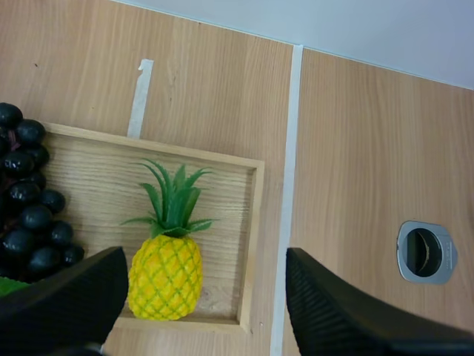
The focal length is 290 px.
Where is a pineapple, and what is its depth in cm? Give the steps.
Location: (165, 274)
Opposite edges: (152, 319), (176, 172)
Size in pixels = √((176 - 152)² + (319 - 172)²) = 149 px
Real size ≈ 11.4 cm
Depth = focal length × real size / size in pixels = 290 × 11.4 / 149 = 22.2 cm
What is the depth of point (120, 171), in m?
0.266
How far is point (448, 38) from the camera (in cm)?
30.3
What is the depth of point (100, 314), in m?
0.095
